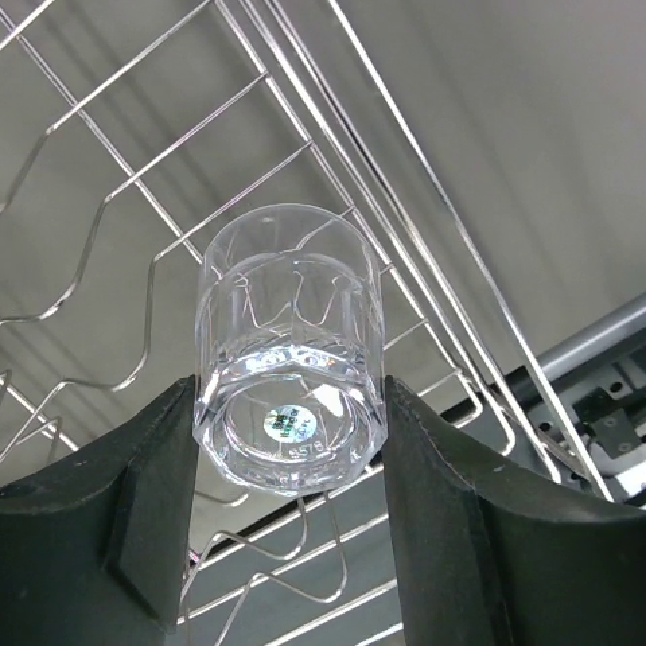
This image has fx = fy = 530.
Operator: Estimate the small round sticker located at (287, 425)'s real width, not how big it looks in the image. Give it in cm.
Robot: 1.3 cm
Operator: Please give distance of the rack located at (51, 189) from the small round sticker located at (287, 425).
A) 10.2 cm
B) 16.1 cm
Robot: B
